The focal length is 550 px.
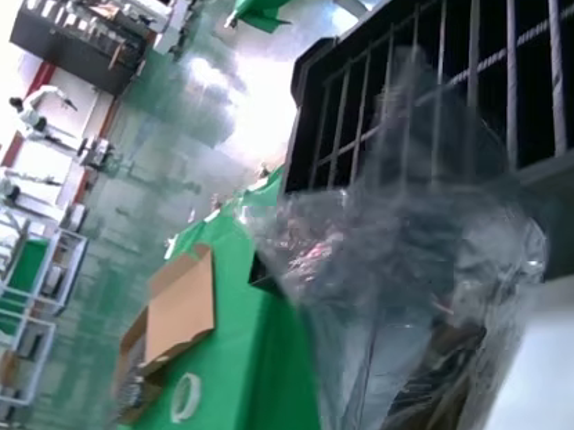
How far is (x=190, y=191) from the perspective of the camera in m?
4.315

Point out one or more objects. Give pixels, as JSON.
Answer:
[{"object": "bag", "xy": [411, 275]}, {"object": "graphics card", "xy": [454, 367]}]

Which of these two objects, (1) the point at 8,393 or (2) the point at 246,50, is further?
(1) the point at 8,393

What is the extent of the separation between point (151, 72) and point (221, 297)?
23.127ft

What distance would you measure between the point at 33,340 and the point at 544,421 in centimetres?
674.3

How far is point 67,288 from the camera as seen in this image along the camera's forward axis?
649.1 centimetres

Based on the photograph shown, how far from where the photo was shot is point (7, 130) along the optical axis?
289.78 inches

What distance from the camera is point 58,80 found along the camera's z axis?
7.761m

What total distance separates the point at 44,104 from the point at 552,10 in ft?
26.302

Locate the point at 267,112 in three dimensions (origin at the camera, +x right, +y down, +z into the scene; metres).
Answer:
(-0.120, -0.657, 3.591)

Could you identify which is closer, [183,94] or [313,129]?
[313,129]

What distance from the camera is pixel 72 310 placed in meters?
6.175

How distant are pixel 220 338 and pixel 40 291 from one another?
6.047m

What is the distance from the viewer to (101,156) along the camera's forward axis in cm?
753.3

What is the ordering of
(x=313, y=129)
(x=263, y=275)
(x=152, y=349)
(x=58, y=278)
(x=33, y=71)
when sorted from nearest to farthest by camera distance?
1. (x=263, y=275)
2. (x=313, y=129)
3. (x=152, y=349)
4. (x=58, y=278)
5. (x=33, y=71)

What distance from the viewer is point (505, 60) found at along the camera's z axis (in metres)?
0.473

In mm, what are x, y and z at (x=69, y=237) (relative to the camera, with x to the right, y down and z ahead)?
(-2673, 282, 6839)

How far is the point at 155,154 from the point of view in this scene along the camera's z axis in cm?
572.6
